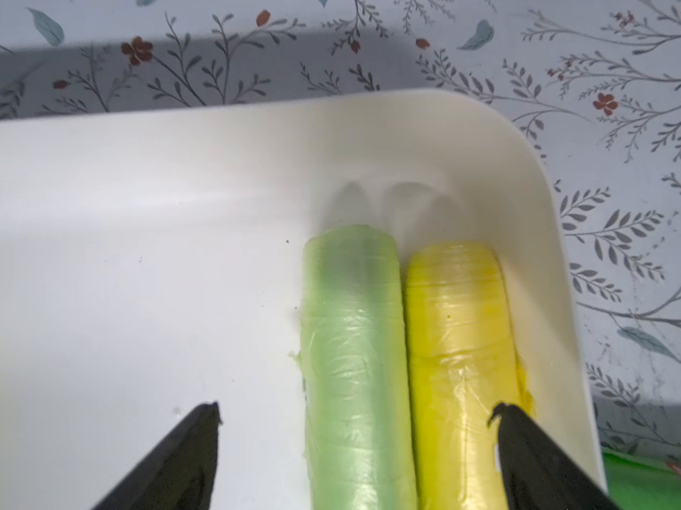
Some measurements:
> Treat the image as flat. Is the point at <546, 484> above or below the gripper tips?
In the image, the point at <546, 484> is below the gripper tips.
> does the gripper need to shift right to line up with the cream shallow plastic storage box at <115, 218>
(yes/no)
no
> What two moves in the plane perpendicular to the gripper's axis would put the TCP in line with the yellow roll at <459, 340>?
The gripper should go 1.7 in to the right and 1.1 in down.
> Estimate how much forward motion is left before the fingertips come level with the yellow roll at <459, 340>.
Roughly 2.3 in ahead of the tips.
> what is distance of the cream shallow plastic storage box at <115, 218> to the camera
I'd estimate 7.9 in.
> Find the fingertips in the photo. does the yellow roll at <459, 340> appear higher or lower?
In the photo, the yellow roll at <459, 340> appears higher than the fingertips.
